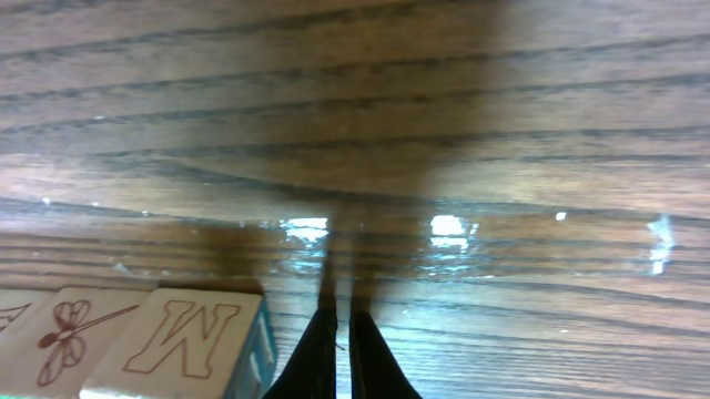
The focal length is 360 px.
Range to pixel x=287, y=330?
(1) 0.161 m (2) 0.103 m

(2) 0.103 m

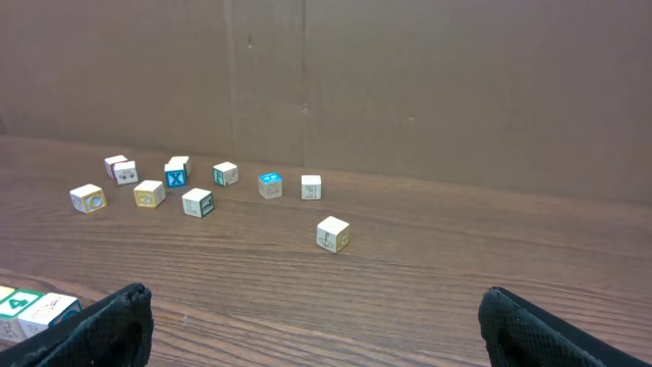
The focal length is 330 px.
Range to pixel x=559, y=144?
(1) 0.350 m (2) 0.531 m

(2) 0.531 m

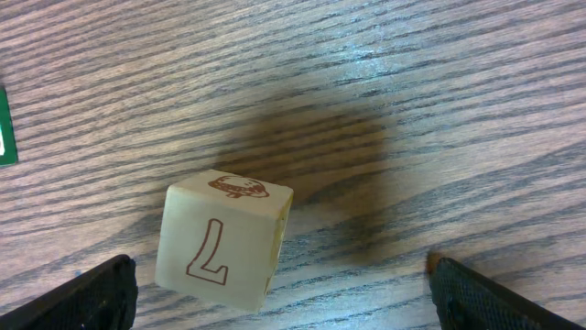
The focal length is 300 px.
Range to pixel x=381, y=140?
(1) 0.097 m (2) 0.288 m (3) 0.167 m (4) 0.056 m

(1) 0.097 m

